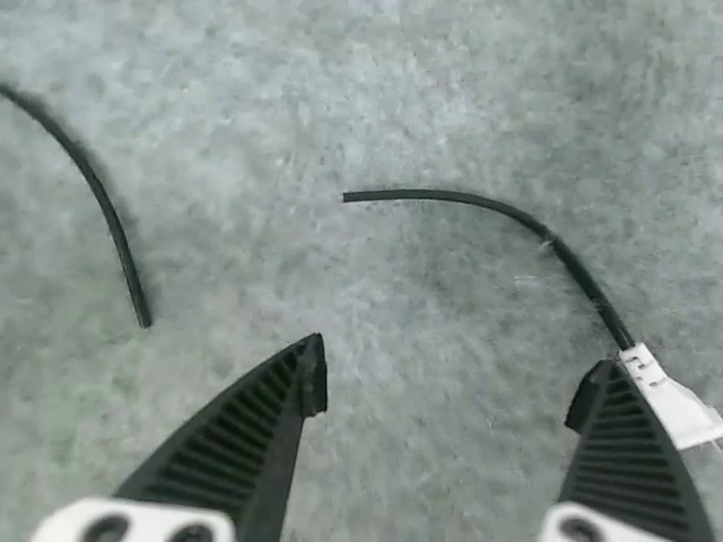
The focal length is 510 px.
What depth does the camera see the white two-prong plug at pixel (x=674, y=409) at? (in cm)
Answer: 18
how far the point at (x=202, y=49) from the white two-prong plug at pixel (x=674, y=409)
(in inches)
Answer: 8
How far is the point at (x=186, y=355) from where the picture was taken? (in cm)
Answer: 18
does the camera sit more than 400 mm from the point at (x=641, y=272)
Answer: No
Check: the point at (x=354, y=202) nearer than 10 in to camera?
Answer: Yes
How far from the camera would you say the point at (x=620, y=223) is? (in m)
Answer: 0.19
